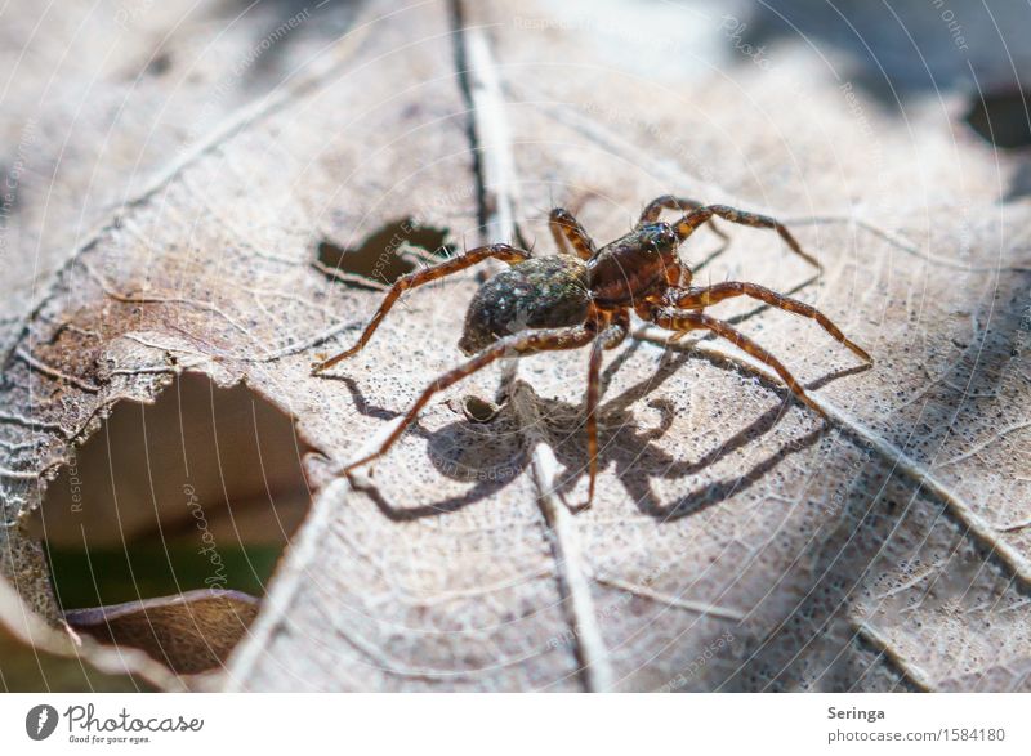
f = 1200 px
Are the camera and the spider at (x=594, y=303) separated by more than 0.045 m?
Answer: no
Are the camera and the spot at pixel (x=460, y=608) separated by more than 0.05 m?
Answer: no
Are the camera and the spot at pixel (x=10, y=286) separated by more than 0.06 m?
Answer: no
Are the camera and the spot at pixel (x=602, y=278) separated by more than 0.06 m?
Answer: no
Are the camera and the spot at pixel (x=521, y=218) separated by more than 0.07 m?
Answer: no
